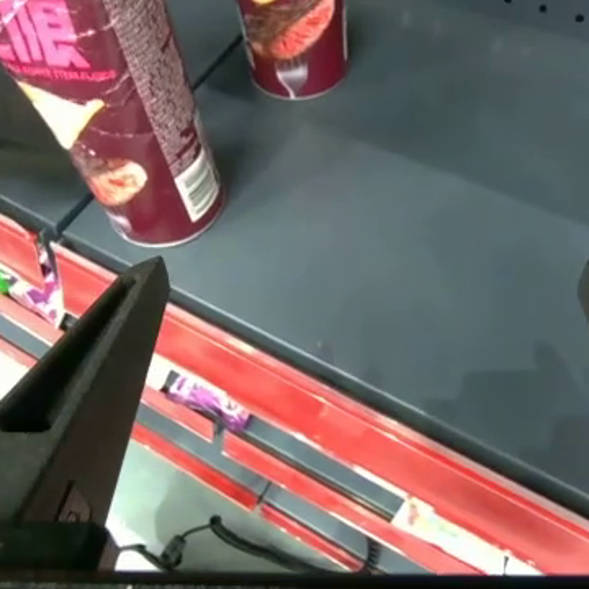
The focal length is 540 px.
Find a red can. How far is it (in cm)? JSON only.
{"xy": [87, 51], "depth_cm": 18.4}
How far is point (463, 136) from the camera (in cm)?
32.3
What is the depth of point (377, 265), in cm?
28.0
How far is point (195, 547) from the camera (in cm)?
103.3
